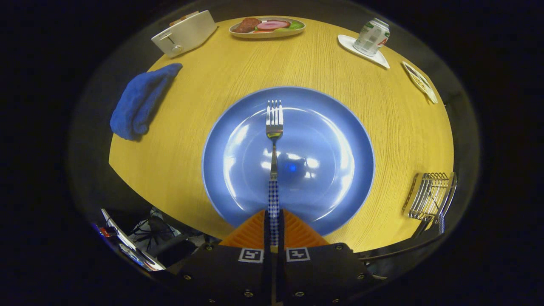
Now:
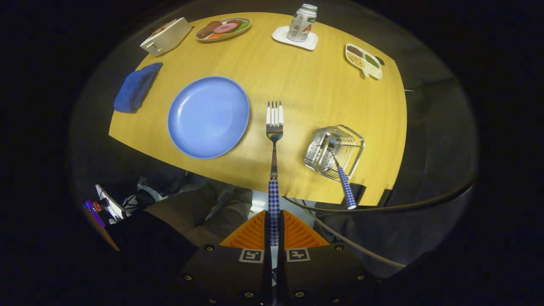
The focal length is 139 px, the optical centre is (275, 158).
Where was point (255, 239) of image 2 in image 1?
on the gripper
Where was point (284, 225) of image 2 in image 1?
on the gripper
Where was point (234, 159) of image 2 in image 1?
hidden
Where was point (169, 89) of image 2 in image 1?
[196, 103]
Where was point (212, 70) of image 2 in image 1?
[275, 78]
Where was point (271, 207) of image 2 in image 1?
on the gripper
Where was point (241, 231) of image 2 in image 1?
on the gripper
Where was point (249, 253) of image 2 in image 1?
on the gripper
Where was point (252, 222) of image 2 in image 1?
on the gripper
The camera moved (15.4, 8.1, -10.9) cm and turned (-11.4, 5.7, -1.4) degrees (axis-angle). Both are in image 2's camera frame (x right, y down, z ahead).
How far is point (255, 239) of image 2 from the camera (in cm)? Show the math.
Same point in image 1: it moves with the camera, so can't triangulate
Depth by eye ≈ 8.6 cm
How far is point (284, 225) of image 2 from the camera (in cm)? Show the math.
Same point in image 1: it moves with the camera, so can't triangulate
Depth by eye ≈ 10.7 cm
